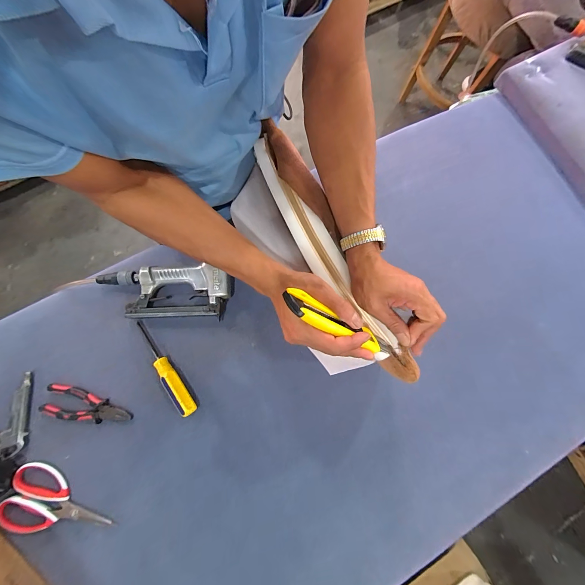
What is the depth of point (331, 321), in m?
0.319
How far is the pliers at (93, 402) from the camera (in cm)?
49.3
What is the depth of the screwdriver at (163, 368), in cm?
51.7
